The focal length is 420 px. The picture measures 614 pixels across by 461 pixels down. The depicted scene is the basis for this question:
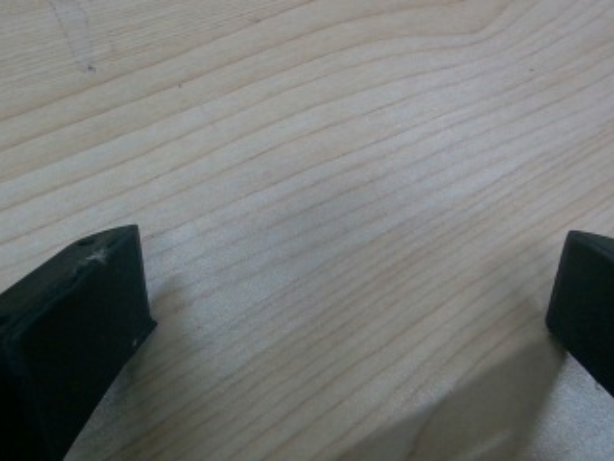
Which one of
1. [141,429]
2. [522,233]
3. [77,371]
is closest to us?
[77,371]

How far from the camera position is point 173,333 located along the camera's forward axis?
0.346 ft

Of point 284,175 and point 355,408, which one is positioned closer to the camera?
point 355,408

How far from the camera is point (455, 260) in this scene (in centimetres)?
11.4

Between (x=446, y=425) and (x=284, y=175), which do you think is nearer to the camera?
(x=446, y=425)

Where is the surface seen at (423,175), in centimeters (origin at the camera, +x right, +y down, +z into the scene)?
(3.5, -1.6, 12.4)

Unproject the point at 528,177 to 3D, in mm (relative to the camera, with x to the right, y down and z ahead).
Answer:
(67, -16, 124)

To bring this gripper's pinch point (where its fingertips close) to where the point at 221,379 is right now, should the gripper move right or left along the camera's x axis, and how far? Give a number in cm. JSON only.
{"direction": "left", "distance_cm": 3.1}

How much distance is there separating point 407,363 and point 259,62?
0.107m

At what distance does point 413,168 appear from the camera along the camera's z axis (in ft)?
0.412

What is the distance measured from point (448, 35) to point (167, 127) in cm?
10.2

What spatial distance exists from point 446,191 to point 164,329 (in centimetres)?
8.7

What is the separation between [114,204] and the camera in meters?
0.120

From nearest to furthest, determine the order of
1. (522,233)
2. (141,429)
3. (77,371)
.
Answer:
(77,371) → (141,429) → (522,233)

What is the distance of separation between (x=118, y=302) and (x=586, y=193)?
0.129 metres

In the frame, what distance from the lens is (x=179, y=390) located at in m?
0.100

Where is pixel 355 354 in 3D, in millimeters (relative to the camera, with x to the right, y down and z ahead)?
(12, 31, 104)

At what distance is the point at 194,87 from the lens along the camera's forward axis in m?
0.137

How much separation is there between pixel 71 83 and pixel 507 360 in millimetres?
155

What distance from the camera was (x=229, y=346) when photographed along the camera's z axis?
4.10 inches

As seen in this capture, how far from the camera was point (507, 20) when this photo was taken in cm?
15.1

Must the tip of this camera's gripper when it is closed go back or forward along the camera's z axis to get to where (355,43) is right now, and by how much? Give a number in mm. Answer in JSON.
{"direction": "forward", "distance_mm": 32}

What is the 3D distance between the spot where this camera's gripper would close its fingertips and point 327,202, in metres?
0.018

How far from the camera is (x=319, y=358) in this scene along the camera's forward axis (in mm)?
103

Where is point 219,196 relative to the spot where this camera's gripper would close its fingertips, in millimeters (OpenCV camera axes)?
(-35, -17, 8)

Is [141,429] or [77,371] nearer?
[77,371]

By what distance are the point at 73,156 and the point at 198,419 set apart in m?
0.085
